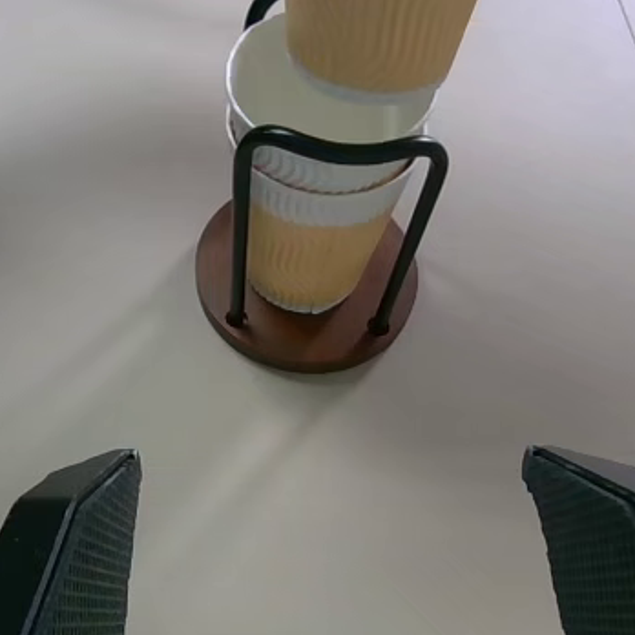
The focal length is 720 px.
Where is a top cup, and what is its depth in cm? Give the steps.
Location: (373, 24)
Endpoints: (287, 29), (464, 29)
Apparent size = 464 - 287 = 177 px
True size ≈ 5.1 cm
Distance = focal length · true size / apparent size = 720 · 5.1 / 177 = 20.7 cm
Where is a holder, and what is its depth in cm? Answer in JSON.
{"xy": [329, 342], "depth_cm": 31.1}
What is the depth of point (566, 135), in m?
0.398
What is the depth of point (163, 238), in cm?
35.1
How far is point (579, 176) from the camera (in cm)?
38.6
